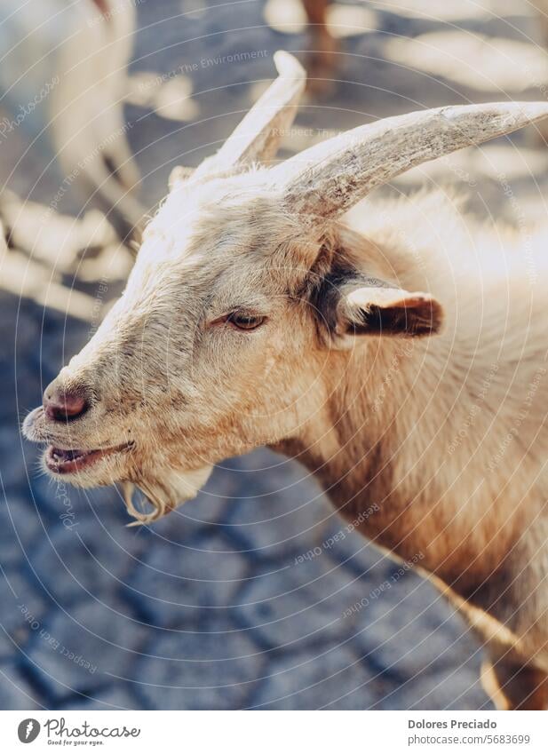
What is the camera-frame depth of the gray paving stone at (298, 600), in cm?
184.9
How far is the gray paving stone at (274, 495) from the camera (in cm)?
188.7
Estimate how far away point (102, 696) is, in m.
1.784
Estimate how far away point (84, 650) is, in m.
1.810
